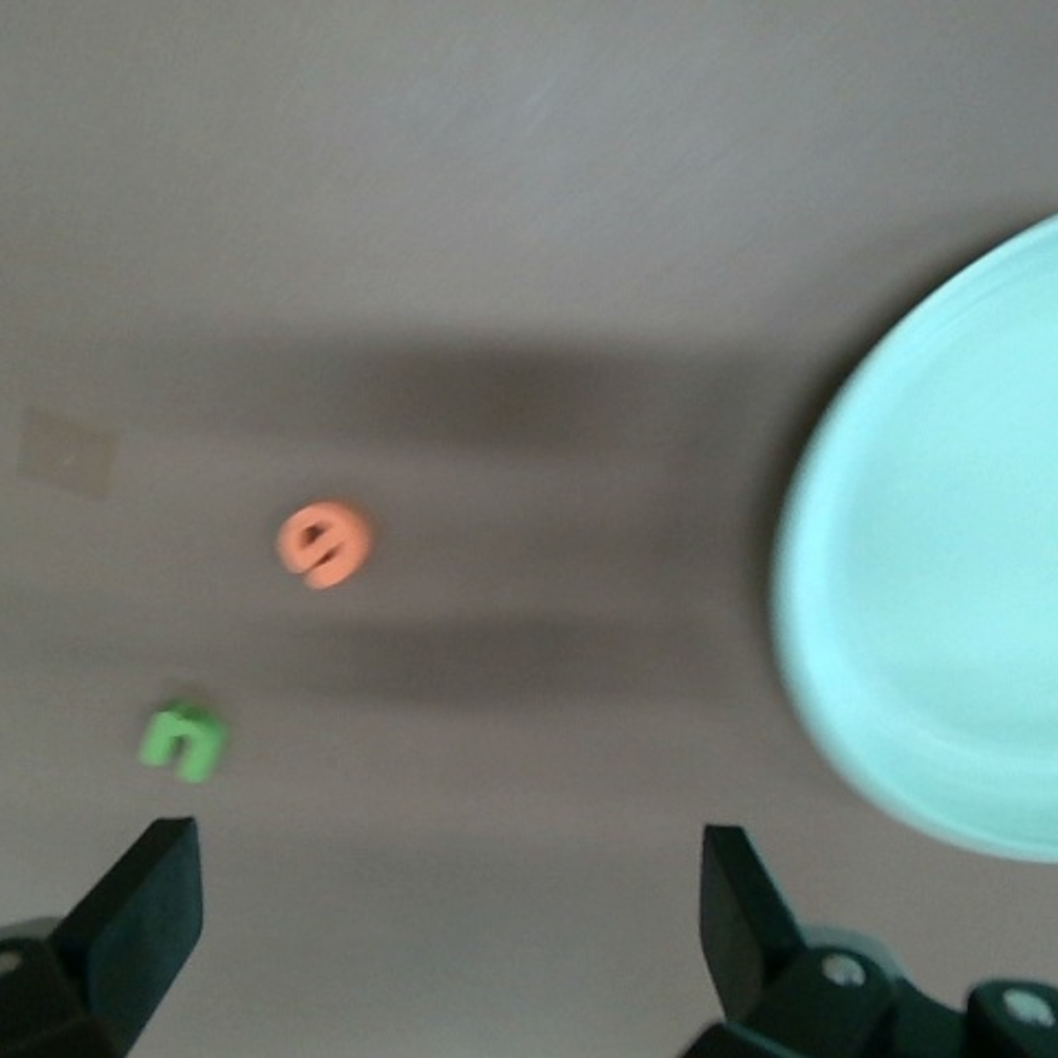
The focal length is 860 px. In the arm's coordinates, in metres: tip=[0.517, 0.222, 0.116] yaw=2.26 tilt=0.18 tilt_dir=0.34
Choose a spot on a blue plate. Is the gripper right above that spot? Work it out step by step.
Blue plate: pixel (997, 571)
Spot straight below the gripper: (501, 610)
Error right in the picture: about 0.153 m
Error up in the picture: about 0.017 m
Picture right, in the arm's axes = (cos(yaw), sin(yaw)) = (cos(2.26), sin(2.26)) = (-0.636, 0.772)
Picture up, in the arm's axes = (-sin(yaw), cos(yaw)) = (-0.772, -0.636)
Move = error right * picture right + error up * picture up = 0.153 * (-0.636, 0.772) + 0.017 * (-0.772, -0.636) = (-0.110, 0.107) m
Target = tip + move = (0.517, 0.222) + (-0.110, 0.107) = (0.407, 0.329) m
Distance to move = sqrt((-0.110)^2 + 0.107^2) = 0.153 m
Lined up (within 0.02 m)? 0.153 >= 0.02, so no
